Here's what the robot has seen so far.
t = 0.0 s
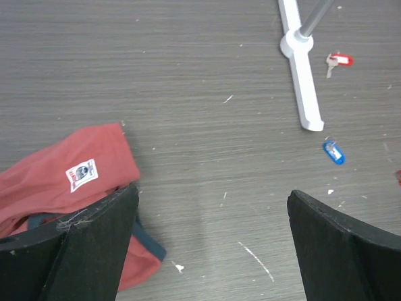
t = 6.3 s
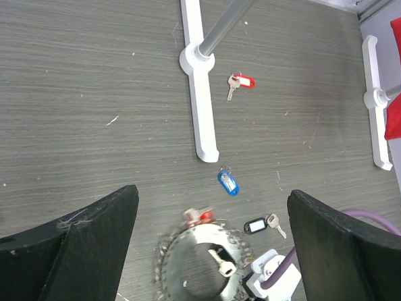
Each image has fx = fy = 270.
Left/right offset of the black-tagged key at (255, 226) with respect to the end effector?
right by 7.1 cm
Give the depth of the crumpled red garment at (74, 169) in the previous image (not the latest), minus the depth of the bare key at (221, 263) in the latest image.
-6.6 cm
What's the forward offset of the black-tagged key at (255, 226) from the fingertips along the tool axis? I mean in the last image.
roughly 12.7 cm
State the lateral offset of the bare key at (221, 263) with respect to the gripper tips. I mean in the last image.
right by 1.0 cm
